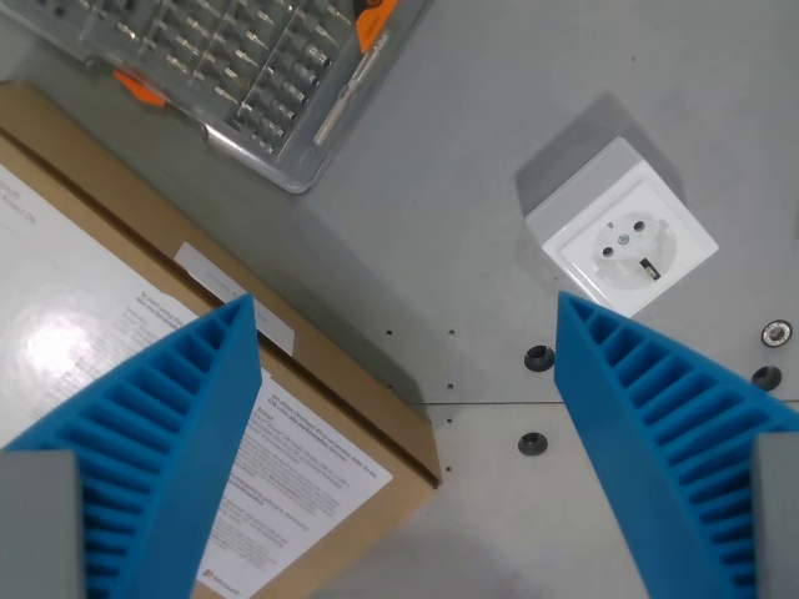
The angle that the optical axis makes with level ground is 64 degrees.
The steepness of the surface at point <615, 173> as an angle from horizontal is 88 degrees.
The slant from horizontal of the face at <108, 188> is 88 degrees.
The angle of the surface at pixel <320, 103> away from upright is 88 degrees.
